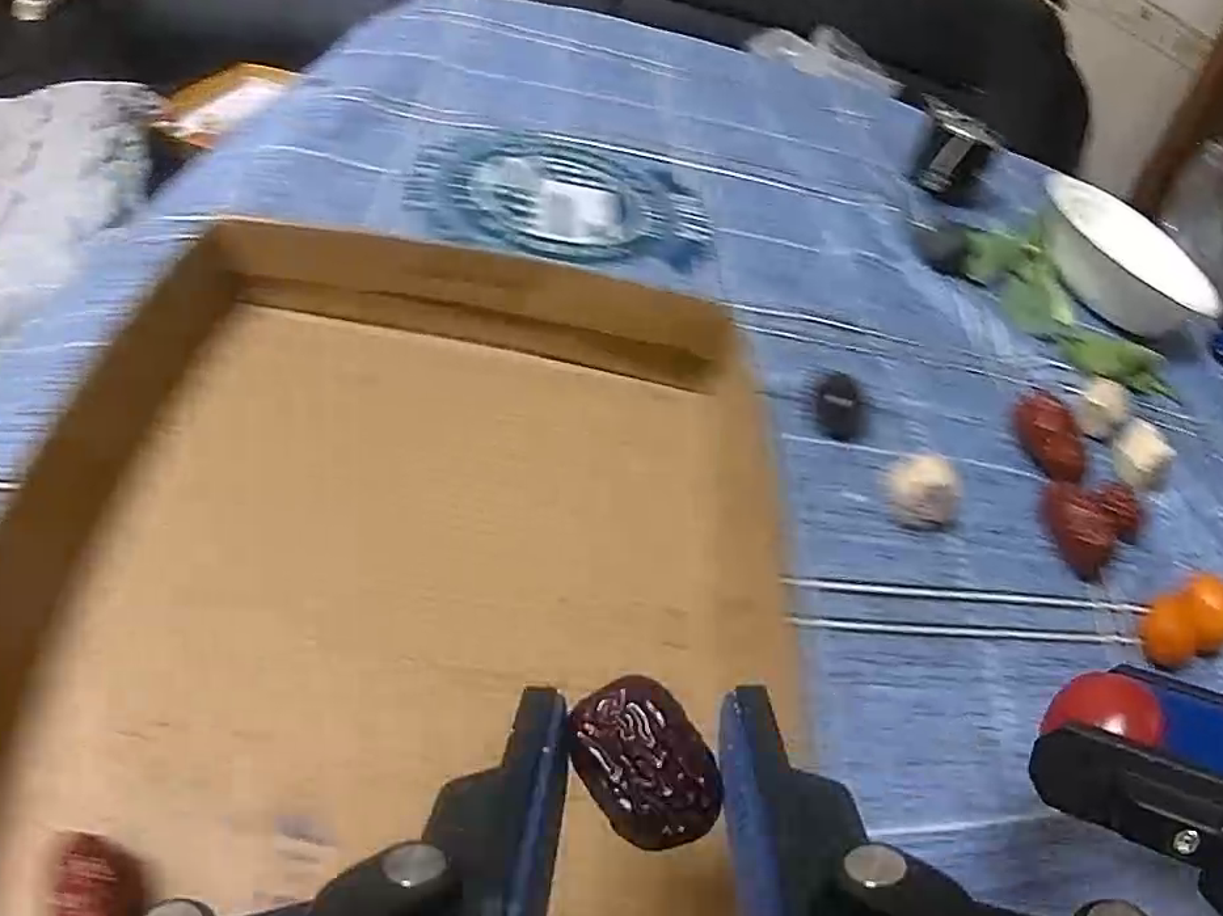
(1) Does the small dark wrinkled date at <640, 755> come in wider than 0.8 cm? Yes or no?
Solution: Yes.
(2) To get to the small dark wrinkled date at <640, 755>, does the white bowl at <1113, 258> need to travel up or down in the frame?
Solution: Down.
(3) Which vertical direction in the image is the small dark wrinkled date at <640, 755> from the cardboard box at <357, 489>? Answer up or down.
Solution: Down.
(4) Thinking about the small dark wrinkled date at <640, 755>, would the white bowl at <1113, 258> need to go farther away from the camera or closer to the camera to end up in the same spot?
Solution: Closer.
(5) which way does the cardboard box at <357, 489> need to move to get to the white bowl at <1113, 258>? left or right?
Solution: Right.
